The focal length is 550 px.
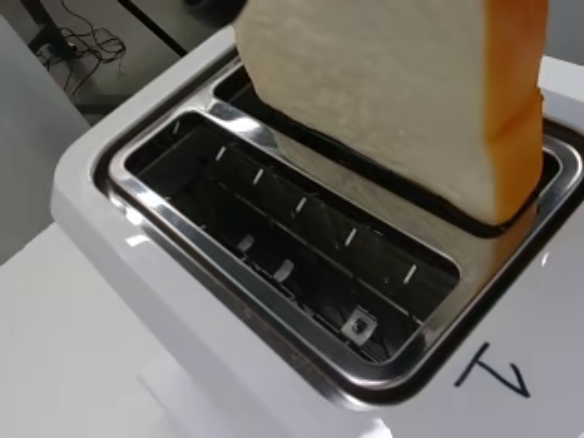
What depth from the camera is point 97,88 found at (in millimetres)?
1949

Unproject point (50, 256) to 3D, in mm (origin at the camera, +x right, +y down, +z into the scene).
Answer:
(-242, 37, 553)

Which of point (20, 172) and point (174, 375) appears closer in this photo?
point (174, 375)

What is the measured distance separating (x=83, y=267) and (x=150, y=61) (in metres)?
1.579

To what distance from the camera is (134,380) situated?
44.0cm

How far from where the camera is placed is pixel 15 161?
0.786 meters

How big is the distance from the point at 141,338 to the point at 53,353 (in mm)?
83

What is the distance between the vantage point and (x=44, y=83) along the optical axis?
0.816 m

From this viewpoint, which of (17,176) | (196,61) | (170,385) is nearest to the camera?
(196,61)

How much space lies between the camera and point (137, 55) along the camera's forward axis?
200.3 cm

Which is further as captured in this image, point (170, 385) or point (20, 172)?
point (20, 172)

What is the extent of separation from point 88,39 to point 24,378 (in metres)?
1.986

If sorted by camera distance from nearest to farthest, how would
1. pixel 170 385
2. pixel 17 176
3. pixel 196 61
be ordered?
1. pixel 196 61
2. pixel 170 385
3. pixel 17 176

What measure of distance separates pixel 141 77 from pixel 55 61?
45.5cm

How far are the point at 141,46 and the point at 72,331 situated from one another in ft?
5.745

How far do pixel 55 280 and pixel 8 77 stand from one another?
374 millimetres

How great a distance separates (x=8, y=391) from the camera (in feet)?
1.540

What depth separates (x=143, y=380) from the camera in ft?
1.431

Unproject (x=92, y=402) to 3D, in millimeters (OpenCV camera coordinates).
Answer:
(-159, 144, 439)

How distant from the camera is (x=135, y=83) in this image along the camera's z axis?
6.232ft

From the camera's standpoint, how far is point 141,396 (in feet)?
1.410

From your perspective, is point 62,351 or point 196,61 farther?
point 62,351

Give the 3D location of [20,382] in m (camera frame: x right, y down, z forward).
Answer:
(-0.231, 0.138, 0.471)
